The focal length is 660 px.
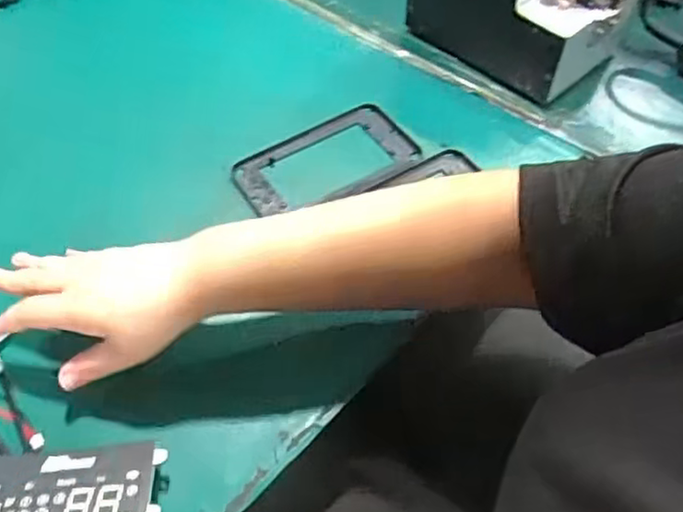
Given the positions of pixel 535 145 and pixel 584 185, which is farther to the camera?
pixel 535 145

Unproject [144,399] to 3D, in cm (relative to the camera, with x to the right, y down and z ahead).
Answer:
(-14.1, 10.2, 46.3)

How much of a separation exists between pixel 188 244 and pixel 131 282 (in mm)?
45

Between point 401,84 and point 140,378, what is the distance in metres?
0.390

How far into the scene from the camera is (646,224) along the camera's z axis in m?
0.374

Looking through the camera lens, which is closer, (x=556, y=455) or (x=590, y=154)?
(x=556, y=455)

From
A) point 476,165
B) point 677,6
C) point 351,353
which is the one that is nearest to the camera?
point 351,353

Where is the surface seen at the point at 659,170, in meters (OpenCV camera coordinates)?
(0.170, -0.046, 0.363)

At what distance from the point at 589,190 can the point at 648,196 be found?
0.100 feet

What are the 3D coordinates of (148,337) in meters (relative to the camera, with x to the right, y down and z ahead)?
(-0.124, 0.052, 0.418)

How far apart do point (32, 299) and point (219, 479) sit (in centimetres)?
17.6

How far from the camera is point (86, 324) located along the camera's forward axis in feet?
1.372

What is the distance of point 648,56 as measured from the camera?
0.684m

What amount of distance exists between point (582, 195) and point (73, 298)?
32.3cm

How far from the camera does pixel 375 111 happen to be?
619 millimetres

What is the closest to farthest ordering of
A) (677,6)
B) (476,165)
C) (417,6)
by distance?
1. (476,165)
2. (417,6)
3. (677,6)

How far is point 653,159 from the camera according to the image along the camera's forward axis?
0.369 meters

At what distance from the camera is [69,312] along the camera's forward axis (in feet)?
1.382

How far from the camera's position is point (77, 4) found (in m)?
0.788

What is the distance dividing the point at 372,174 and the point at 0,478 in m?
0.369

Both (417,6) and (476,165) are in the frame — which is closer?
(476,165)

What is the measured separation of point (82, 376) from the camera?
436 mm

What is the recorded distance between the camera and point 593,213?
0.376m
